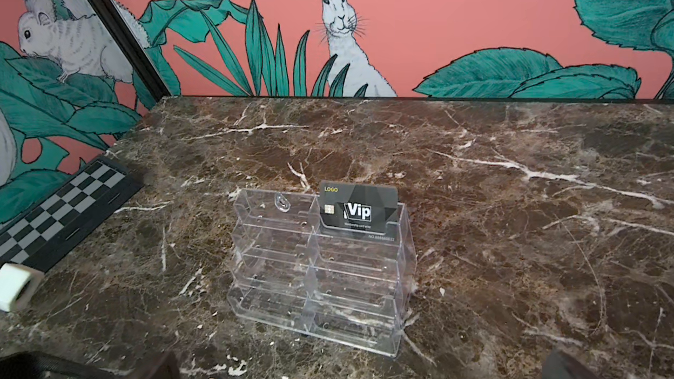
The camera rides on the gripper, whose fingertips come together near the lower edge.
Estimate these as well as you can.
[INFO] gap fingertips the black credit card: 279 mm
